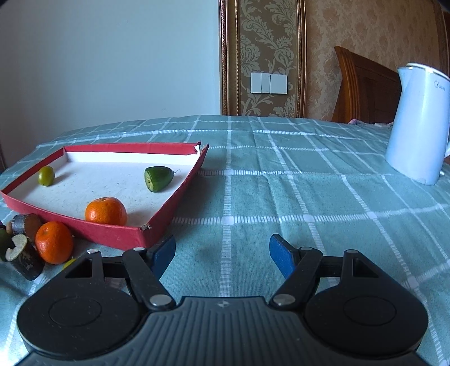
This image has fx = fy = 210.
Comparing the white wall switch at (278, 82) with the green fruit at (158, 177), which is smaller in real life? Answer in JSON. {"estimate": "green fruit"}
Thinking about the white wall switch, would the green fruit at (158, 177) need to go farther away from the camera or closer to the camera to end up in the same spot? Answer in JSON. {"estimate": "farther"}
Which direction, right or left, gets the white wall switch over to the green fruit at (158, 177)? Answer in JSON. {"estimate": "left"}
